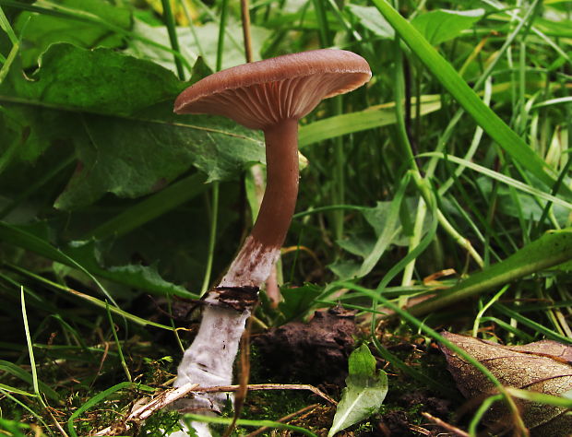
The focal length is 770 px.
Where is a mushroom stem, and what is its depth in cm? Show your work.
Location: (244, 277)
Opposite edges: (194, 426), (296, 122)
Size in the image = √((296 - 194)² + (426 - 122)²) = 321 px
Physical size ≈ 7.9 cm
Depth = focal length · physical size / size in the image = 770 · 7.9 / 321 = 19.0 cm
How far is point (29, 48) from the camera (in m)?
0.24
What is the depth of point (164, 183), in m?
0.22
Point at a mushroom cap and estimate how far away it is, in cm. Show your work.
Location: (276, 88)
Opposite edges: (174, 108), (368, 67)
Size in the image = √((368 - 174)² + (108 - 67)²) = 198 px
Physical size ≈ 4.6 cm
Depth = focal length · physical size / size in the image = 770 · 4.6 / 198 = 17.9 cm
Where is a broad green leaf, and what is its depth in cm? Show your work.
Location: (155, 154)
Opposite edges: (72, 176), (260, 135)
Size in the image = √((260 - 72)² + (176 - 135)²) = 192 px
Physical size ≈ 5.4 cm
Depth = focal length · physical size / size in the image = 770 · 5.4 / 192 = 21.7 cm
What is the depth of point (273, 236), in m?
0.19
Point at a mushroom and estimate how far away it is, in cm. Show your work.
Location: (277, 118)
Opposite edges: (202, 406), (293, 54)
Size in the image = √((293 - 202)² + (406 - 54)²) = 364 px
Physical size ≈ 8.8 cm
Depth = focal length · physical size / size in the image = 770 · 8.8 / 364 = 18.6 cm
